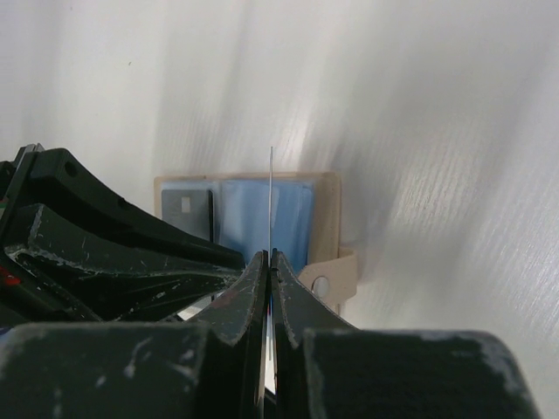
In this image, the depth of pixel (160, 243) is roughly 7.4 inches.
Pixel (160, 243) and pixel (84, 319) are 2.1 inches apart.
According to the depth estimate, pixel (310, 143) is 7.7 inches from the camera.
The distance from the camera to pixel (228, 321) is 3.0 inches.
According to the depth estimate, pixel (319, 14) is 7.4 inches from the camera.
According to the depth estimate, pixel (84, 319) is 6.7 inches from the camera.
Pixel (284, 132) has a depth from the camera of 8.1 inches.
